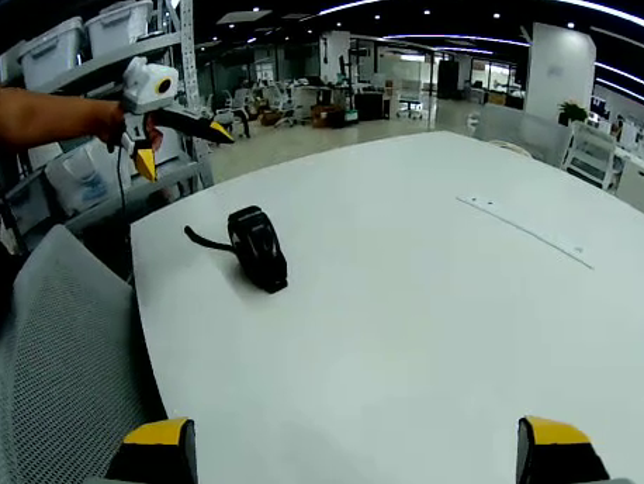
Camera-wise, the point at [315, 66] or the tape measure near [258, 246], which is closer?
the tape measure near [258, 246]

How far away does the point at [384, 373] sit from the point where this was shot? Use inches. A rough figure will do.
10 in

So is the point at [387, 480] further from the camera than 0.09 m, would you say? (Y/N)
Y

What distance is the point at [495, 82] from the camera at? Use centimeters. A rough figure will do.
467 cm

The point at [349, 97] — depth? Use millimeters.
4550 mm

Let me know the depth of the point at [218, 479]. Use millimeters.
172 mm

